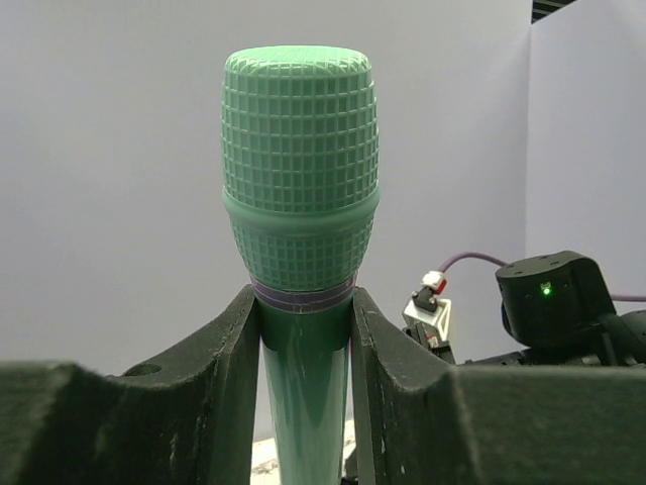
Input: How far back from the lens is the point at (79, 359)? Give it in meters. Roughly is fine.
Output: 0.72 m
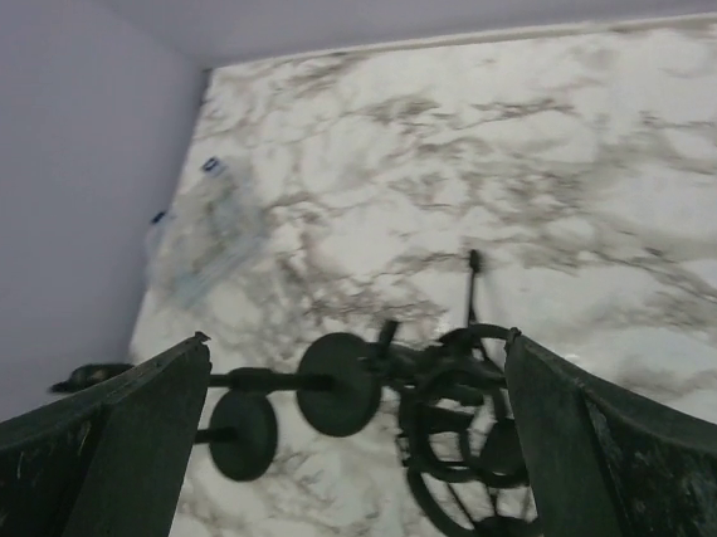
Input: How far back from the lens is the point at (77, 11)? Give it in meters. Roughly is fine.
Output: 0.70 m
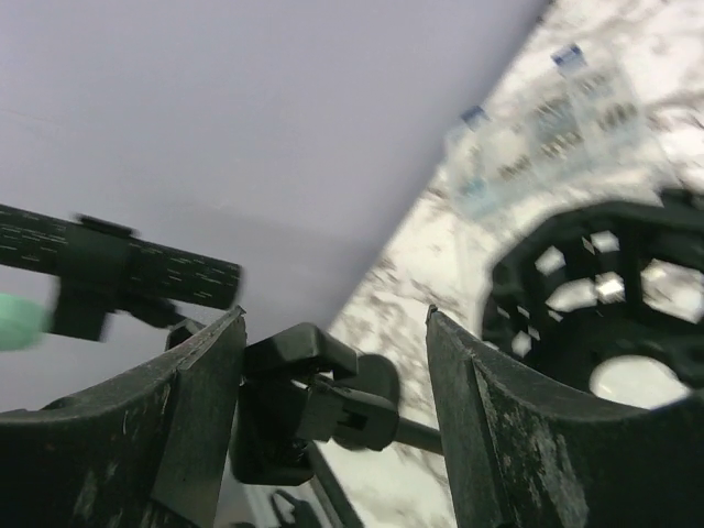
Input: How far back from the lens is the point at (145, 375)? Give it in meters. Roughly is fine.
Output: 0.09 m
